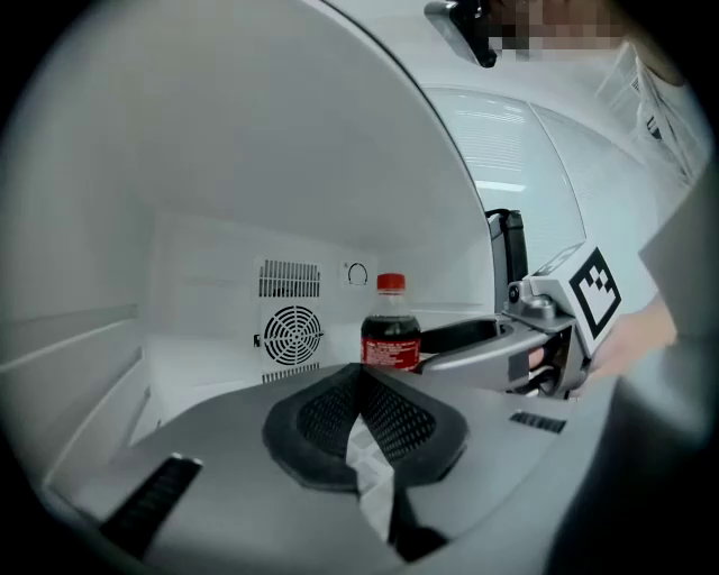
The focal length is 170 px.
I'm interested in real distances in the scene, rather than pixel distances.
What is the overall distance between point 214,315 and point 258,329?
0.192 ft

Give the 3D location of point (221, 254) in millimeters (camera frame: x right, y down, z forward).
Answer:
(-167, -39, 171)

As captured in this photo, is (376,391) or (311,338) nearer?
(376,391)

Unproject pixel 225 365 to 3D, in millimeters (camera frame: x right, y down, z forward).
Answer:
(-167, 98, 168)

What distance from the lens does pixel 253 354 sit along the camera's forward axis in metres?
0.19

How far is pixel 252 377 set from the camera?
0.19 metres

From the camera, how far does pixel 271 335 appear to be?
0.21 meters

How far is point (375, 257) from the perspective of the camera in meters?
0.34

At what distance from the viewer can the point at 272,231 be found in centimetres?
21.3

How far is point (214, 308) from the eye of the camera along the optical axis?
0.540 feet

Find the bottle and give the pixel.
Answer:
[389,331]

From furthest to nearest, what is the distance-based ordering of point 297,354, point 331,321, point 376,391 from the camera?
1. point 331,321
2. point 297,354
3. point 376,391

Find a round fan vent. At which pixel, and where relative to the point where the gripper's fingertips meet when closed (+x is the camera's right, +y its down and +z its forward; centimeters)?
[291,334], offset (-10.4, 1.4, 11.6)

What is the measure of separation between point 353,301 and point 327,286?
0.06 meters

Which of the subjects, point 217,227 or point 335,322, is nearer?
point 217,227

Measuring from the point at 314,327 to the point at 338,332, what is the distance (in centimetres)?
4.9

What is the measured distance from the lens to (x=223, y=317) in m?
0.17

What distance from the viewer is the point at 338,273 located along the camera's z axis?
28.9 cm

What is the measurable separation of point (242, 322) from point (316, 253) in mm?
147
